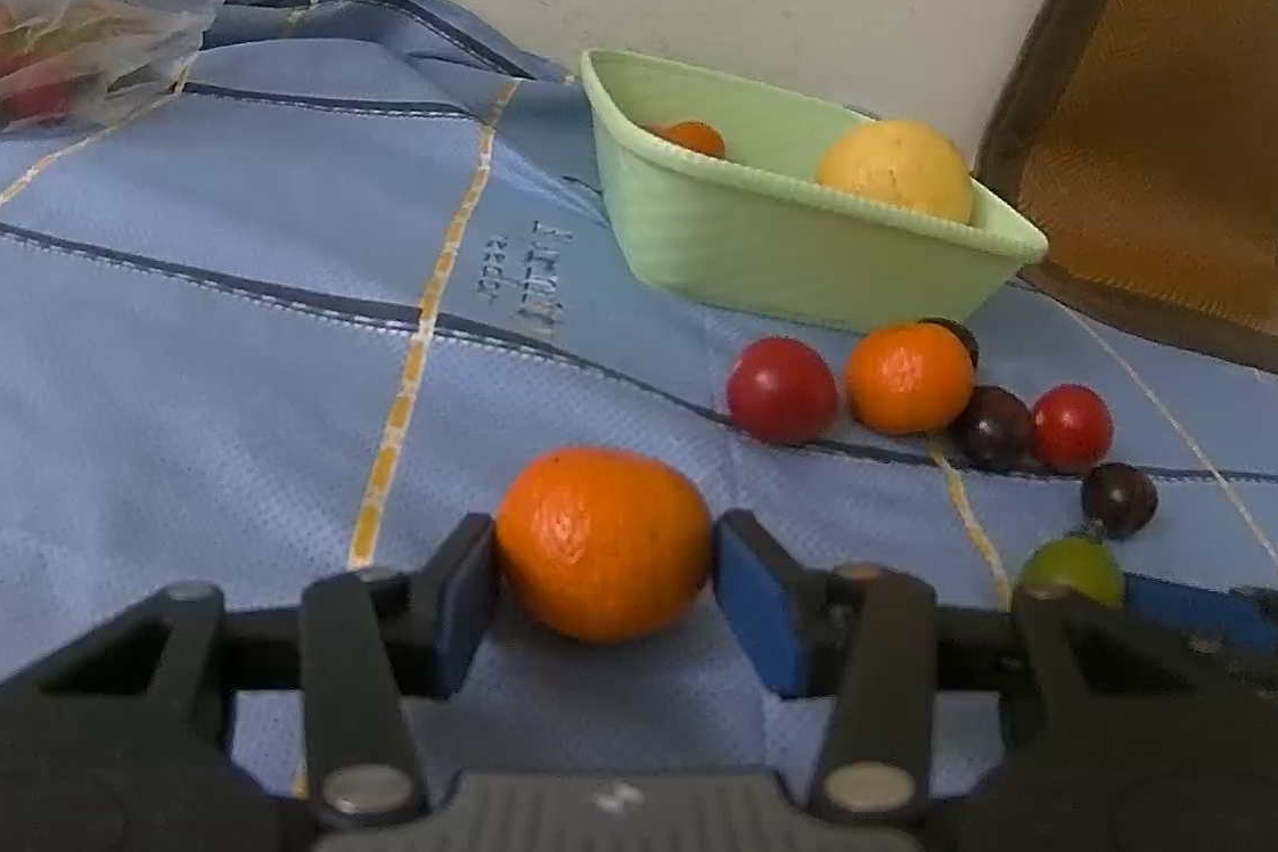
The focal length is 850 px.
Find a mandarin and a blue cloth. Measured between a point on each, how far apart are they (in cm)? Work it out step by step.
Mandarin: pixel (604, 541), depth ≈ 13.3 cm
Blue cloth: pixel (29, 376), depth ≈ 16.7 cm
Gap in the image plane ≈ 14.0 cm
Depth gap = 16.7 - 13.3 = 3.4 cm
Straight-line distance = √(gap in the image plane² + depth gap²) = √(14.0² + 3.4²) = 14.4 cm
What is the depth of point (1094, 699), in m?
0.064
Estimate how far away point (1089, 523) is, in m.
0.229
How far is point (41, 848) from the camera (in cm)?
4.3
